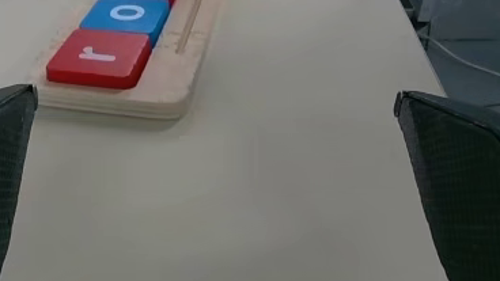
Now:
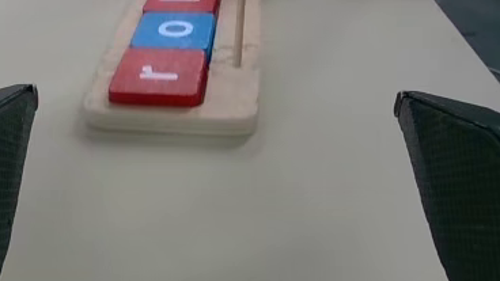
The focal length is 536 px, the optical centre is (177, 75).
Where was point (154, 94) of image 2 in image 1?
[89, 74]
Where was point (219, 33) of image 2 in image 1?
[171, 19]
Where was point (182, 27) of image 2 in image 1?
[134, 12]
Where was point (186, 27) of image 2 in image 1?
[138, 12]
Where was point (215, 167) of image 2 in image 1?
[137, 149]
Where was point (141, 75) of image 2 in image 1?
[81, 55]
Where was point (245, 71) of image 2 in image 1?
[185, 57]
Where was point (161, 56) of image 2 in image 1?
[105, 38]
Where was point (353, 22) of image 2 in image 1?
[312, 16]
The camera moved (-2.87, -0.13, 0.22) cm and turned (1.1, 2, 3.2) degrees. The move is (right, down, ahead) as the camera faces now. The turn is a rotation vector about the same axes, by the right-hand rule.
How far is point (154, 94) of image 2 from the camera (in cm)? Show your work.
Same point in image 1: (89, 74)
Lens distortion: small
Without the rotation = (89, 74) rotated by (-1.1, -2, -3.2) degrees = (70, 90)
Parallax in x = 70 − 154 = -84 px
Pixels from centre = 70 − 177 = -107 px
Depth = (focal length × move right − pixels from centre × move ahead) / parallax = (536 × (-2.87) − (-107) × 0.22) / (-84) = (-1538.32 − (-23.54)) / (-84) = -1514.78 / (-84) = 18.0 cm
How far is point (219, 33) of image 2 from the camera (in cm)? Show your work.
Same point in image 1: (171, 19)
Lens distortion: small
Without the rotation = (171, 19) rotated by (-1.1, -2, -3.2) degrees = (149, 30)
Parallax in x = 149 − 219 = -70 px
Pixels from centre = 149 − 177 = -28 px
Depth = (focal length × move right − pixels from centre × move ahead) / parallax = (536 × (-2.87) − (-28) × 0.22) / (-70) = (-1538.32 − (-6.16)) / (-70) = -1532.16 / (-70) = 21.9 cm
